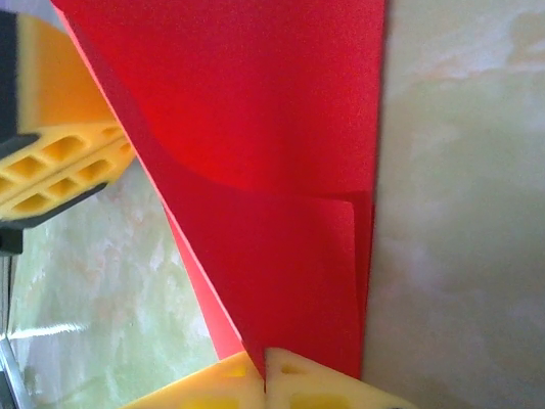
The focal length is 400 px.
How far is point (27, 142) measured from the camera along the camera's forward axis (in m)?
0.100

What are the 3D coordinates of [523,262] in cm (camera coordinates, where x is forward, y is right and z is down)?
(6.3, 3.9, 0.9)

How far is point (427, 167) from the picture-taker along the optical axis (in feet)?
0.247

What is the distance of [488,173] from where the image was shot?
68 millimetres

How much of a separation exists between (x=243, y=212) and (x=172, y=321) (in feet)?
0.248

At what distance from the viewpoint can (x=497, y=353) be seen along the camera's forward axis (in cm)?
6.5

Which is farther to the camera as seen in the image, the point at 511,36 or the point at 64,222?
the point at 64,222

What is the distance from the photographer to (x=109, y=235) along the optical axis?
19.5 centimetres

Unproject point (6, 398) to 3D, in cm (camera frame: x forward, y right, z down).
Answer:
(38.0, -26.6, 19.4)

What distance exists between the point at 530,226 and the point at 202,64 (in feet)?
0.237

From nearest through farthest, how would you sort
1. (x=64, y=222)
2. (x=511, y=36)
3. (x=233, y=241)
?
(x=511, y=36), (x=233, y=241), (x=64, y=222)

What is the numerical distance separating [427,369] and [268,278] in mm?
35

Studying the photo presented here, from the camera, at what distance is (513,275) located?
6.4 cm

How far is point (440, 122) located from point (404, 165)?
10 mm

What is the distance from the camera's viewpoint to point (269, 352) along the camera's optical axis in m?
0.084

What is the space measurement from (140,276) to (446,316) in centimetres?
12.9

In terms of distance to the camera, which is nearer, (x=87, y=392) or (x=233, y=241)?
(x=233, y=241)

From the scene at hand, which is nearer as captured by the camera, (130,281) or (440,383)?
(440,383)

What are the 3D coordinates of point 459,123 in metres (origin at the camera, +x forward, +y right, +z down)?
(0.071, 0.033, -0.014)

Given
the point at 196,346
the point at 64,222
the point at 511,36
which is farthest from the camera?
the point at 64,222

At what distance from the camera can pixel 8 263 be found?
1.314ft

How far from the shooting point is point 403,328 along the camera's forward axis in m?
0.078

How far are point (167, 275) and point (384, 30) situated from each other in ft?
0.362
